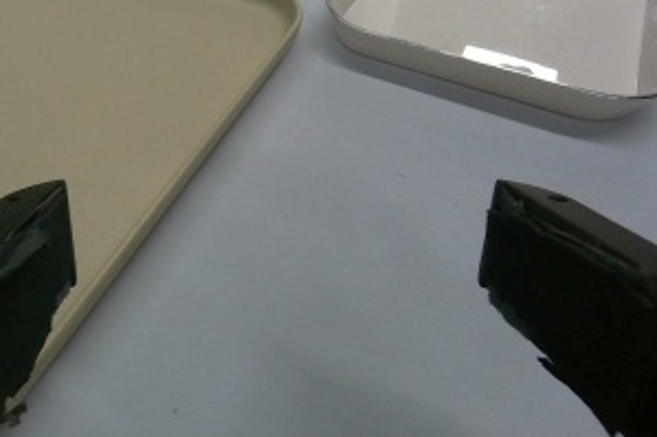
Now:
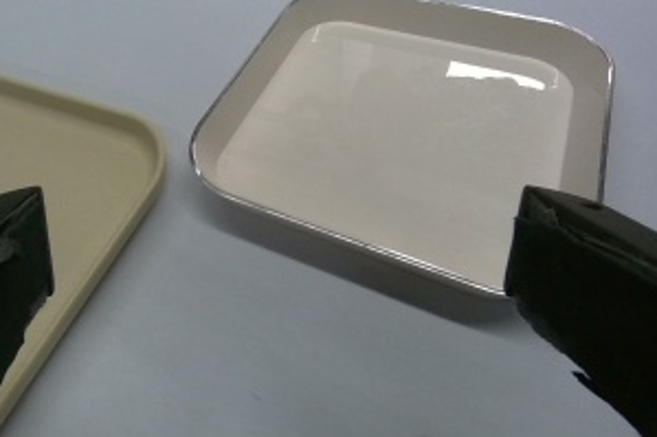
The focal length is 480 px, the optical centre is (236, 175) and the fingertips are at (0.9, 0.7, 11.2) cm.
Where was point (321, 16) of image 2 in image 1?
out of view
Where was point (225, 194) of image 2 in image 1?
[362, 29]
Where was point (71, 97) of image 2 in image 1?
out of view
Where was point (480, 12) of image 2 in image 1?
out of view
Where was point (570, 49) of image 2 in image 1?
out of view
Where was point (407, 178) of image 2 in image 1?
[511, 41]
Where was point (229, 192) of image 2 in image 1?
[366, 28]
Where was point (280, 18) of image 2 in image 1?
out of view
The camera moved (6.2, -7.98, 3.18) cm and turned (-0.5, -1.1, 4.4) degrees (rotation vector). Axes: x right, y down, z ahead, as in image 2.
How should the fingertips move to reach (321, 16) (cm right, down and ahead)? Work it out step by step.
In image 1: out of view, so can't triangulate
Estimated depth: about 26.7 cm
Right of the camera = (x - centre x) * depth / focal length = (321 - 236) * 26.7 / 480 = 4.7 cm
Down from the camera = (y - centre y) * depth / focal length = (16 - 175) * 26.7 / 480 = -8.8 cm
Offset = (right, down, depth) - fingertips = (4.7, -8.8, 26.7) - (0.9, 0.7, 11.2) = (3.8, -9.5, 15.5) cm
If I closed now, would that point be between the fingertips? no
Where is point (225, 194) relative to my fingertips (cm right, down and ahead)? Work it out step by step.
In image 1: (362, 29)
Lens distortion: small
Without the rotation = (362, 29) rotated by (0.5, 1.1, -4.4) degrees = (360, 14)
Disparity in y = 14 - 194 = -180 px
Pixels from centre = 14 - 175 = -161 px
Depth = (focal length * move down - pixels from centre * move ahead) / disparity = (480 * (-7.98) - (-161) * 3.18) / (-180) = (-3830.4 - (-511.98)) / (-180) = -3318.42 / (-180) = 18.4 cm
Right of the camera = (x - centre x) * depth / focal length = (225 - 236) * 18.4 / 480 = -0.4 cm
Down from the camera = (y - centre y) * depth / focal length = (194 - 175) * 18.4 / 480 = 0.7 cm
Offset = (right, down, depth) - fingertips = (-0.4, 0.7, 18.4) - (0.9, 0.7, 11.2) = (-1.3, 0.0, 7.2) cm
If I closed now, would that point be between the fingertips? no
